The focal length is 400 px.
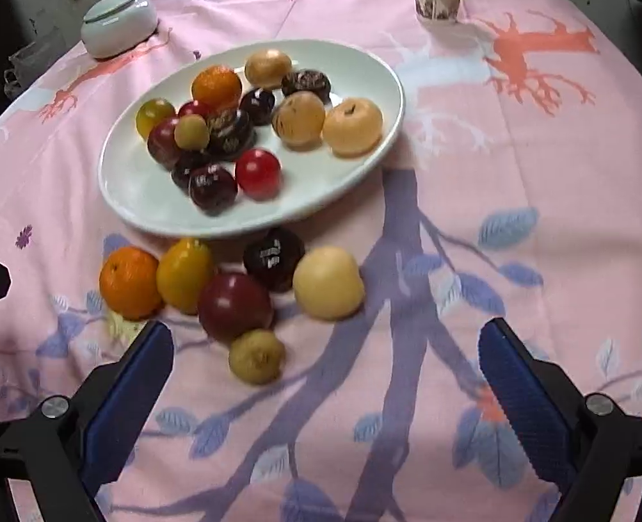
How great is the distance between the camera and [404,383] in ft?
0.622

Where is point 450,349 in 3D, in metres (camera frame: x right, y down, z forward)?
(0.067, 0.047, 0.195)

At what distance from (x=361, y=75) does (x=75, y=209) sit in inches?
11.30

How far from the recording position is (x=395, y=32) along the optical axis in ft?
1.322

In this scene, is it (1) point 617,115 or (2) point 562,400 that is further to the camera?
(1) point 617,115

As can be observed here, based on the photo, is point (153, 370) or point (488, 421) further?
point (488, 421)

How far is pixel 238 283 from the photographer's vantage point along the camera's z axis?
0.200 meters

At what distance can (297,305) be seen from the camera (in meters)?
0.225

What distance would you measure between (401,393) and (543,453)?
0.391 ft

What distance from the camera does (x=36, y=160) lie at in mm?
365

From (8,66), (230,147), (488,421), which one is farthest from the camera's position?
(8,66)

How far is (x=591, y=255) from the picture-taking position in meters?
0.202

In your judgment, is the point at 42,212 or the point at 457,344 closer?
the point at 457,344

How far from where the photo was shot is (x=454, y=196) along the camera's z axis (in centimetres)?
24.9

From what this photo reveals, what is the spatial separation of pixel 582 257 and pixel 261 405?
0.203 meters

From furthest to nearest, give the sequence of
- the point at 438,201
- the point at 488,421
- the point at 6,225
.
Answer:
the point at 6,225 > the point at 438,201 > the point at 488,421

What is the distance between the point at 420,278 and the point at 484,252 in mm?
44

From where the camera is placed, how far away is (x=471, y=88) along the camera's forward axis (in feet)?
1.024

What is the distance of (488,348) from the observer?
4.25 inches

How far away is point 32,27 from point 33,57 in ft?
1.961

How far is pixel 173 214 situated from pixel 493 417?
24.2cm

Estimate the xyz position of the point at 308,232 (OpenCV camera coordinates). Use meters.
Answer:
(-0.008, -0.018, 0.253)

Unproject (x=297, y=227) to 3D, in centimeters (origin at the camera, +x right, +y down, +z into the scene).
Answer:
(-1.5, -2.2, 25.6)
